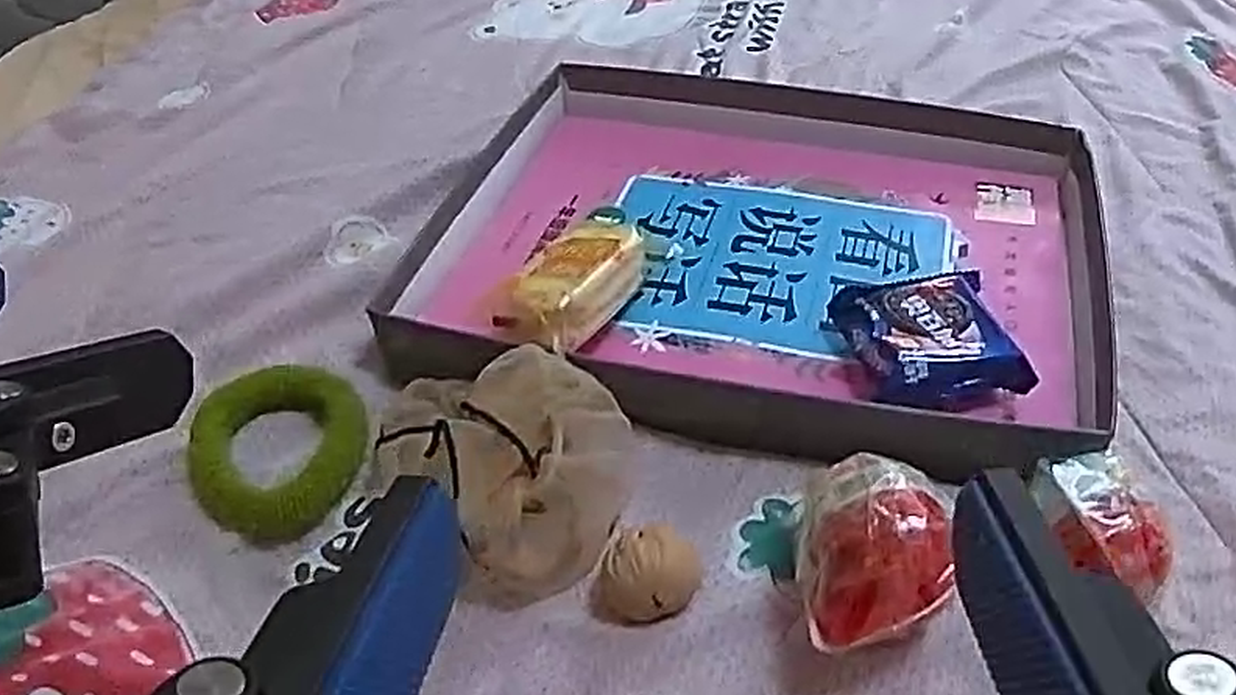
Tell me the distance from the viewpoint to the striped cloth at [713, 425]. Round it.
I don't see the striped cloth anywhere in the frame.

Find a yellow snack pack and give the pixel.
[577, 279]

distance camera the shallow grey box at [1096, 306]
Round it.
about 39 centimetres

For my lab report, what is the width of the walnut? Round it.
about 3 centimetres

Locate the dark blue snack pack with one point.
[932, 338]

